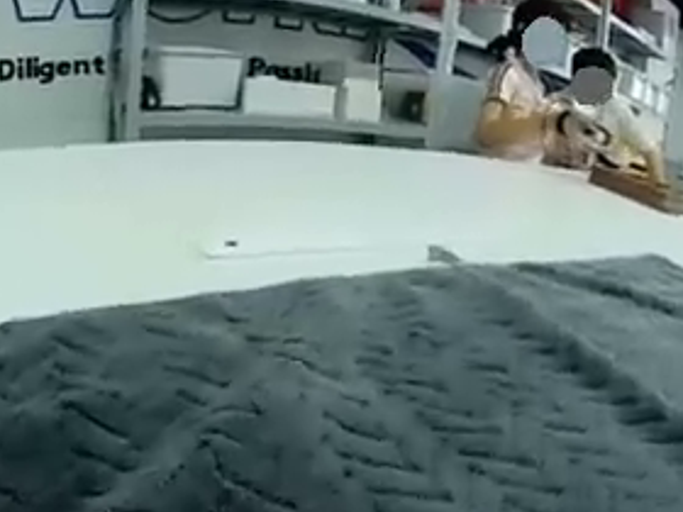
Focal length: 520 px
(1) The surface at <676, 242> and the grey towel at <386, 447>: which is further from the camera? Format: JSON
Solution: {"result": "surface at <676, 242>"}
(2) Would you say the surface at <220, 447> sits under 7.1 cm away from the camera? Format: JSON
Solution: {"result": false}
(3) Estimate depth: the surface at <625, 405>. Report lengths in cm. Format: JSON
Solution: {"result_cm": 23.9}
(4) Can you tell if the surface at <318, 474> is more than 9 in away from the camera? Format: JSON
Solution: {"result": false}
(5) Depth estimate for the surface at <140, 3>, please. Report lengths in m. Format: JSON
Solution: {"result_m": 1.677}
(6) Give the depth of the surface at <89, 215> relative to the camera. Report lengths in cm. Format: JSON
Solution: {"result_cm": 42.2}
